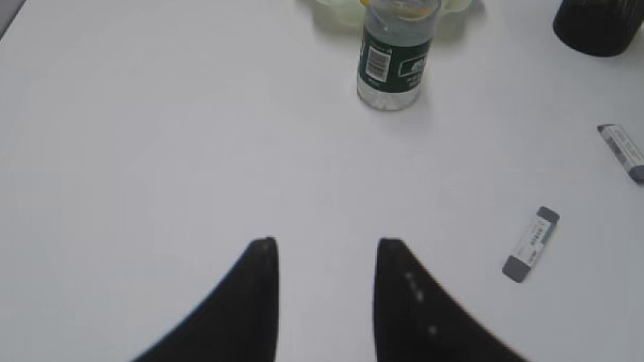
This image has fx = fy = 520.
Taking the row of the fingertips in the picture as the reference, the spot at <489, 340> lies below it.
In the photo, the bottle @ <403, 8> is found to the right of the gripper.
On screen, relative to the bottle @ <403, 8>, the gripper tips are lower.
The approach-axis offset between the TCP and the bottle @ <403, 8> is 31 cm.
